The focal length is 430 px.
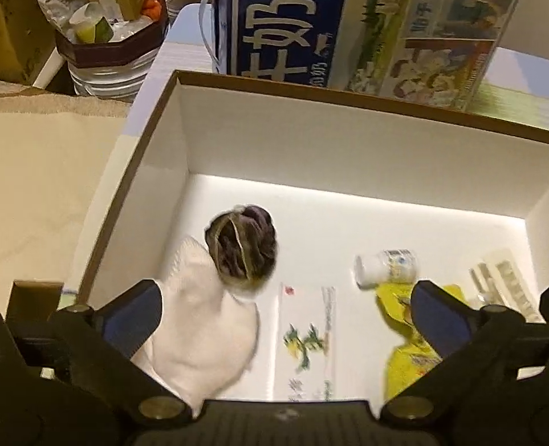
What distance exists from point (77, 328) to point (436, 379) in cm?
7.6

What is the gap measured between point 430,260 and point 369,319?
3.17 inches

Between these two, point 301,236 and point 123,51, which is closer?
point 301,236

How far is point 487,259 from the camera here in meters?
0.328

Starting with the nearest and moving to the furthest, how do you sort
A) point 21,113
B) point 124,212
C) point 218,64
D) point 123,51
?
point 124,212
point 218,64
point 21,113
point 123,51

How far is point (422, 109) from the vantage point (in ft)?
0.944

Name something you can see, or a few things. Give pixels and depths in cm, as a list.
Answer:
- small bottle [385, 266]: 31.9 cm
- white box [356, 139]: 32.2 cm

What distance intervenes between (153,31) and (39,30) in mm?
321

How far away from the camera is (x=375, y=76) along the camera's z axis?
0.369m

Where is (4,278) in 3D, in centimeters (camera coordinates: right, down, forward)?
(-44.0, 10.1, 59.2)

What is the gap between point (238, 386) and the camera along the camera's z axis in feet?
0.911

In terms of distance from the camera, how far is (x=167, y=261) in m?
0.333

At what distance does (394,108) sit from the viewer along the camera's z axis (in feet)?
0.956

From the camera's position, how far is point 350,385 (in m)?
0.290

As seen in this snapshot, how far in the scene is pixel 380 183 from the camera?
361 millimetres

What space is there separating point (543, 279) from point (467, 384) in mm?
334

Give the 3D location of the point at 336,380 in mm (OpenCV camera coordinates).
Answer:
(44, 114, 292)

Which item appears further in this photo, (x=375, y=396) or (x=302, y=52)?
(x=302, y=52)
